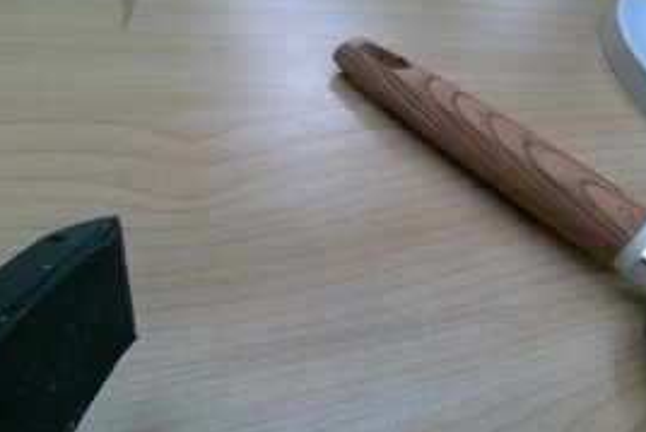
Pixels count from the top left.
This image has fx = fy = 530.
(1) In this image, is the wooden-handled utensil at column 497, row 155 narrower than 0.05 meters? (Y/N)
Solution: Y
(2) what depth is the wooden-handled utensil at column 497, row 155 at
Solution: Approximately 0.160 meters.
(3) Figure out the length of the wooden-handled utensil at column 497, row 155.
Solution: Maybe 0.120 meters.
